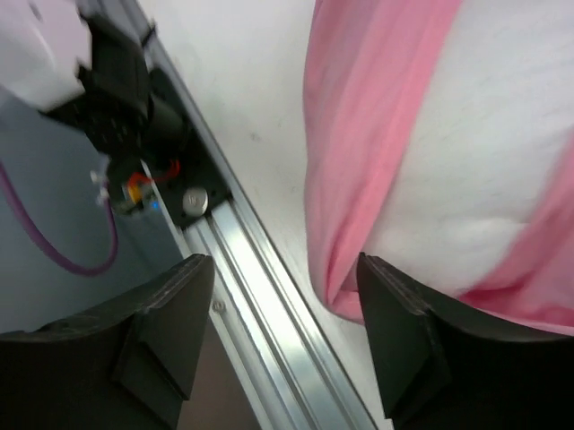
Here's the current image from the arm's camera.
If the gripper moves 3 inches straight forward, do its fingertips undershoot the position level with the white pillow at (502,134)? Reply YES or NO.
NO
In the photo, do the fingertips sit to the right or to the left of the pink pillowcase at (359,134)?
left
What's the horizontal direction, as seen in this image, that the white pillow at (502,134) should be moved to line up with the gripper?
left
